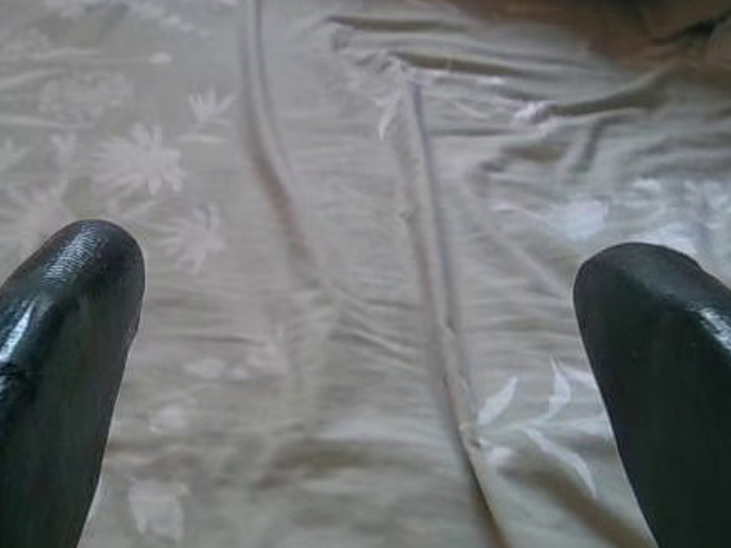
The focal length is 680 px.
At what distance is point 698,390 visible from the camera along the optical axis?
0.076m

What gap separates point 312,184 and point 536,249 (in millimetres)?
193

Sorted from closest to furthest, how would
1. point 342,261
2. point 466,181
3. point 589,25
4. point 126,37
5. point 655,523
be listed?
point 655,523
point 342,261
point 466,181
point 126,37
point 589,25

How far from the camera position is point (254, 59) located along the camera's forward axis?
0.690m

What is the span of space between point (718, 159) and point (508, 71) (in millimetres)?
225

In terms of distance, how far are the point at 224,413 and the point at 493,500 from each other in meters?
0.167

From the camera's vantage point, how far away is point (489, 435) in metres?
0.427

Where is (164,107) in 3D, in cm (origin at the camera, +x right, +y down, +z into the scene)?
(-19.3, -15.9, 62.1)

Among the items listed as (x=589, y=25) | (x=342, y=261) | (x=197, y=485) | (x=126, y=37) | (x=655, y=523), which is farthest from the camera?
(x=589, y=25)

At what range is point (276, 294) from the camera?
19.13 inches

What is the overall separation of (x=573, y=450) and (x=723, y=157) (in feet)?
1.314

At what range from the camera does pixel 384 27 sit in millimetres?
758

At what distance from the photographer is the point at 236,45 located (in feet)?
2.312

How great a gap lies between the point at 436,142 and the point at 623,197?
17.4 cm

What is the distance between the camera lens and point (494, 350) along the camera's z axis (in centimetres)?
47.7

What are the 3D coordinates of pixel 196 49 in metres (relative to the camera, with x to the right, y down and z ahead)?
(-0.182, -0.241, 0.695)

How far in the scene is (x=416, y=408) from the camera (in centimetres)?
43.6

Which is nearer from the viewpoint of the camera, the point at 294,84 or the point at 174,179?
the point at 174,179

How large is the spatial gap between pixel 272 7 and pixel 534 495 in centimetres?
60.8

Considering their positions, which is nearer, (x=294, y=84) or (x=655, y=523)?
(x=655, y=523)

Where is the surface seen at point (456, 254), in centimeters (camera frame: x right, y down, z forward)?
(7.0, -1.6, 53.8)

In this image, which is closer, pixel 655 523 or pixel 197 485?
pixel 655 523

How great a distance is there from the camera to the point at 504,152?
2.099 feet
